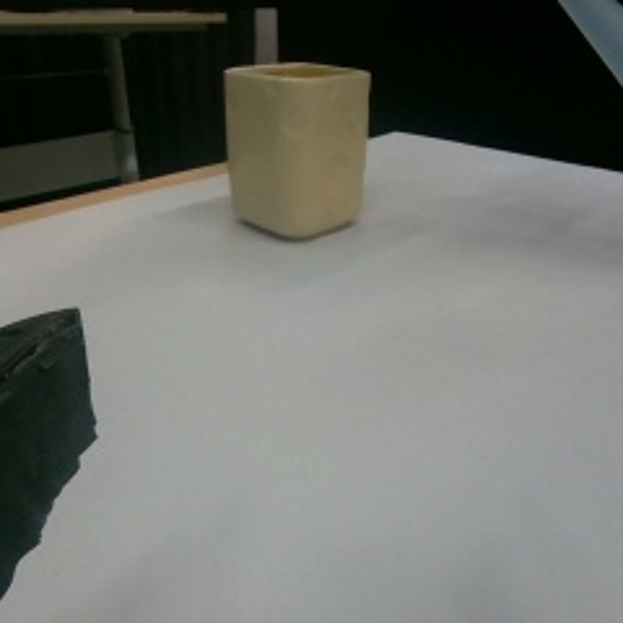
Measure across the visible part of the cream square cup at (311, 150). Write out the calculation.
True span ≈ 9.7 cm
Endpoints: (229, 150), (364, 150)
Span in pixels = 364 − 229 = 135 px
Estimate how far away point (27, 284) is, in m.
0.339
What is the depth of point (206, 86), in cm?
214.8
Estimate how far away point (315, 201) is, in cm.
39.3
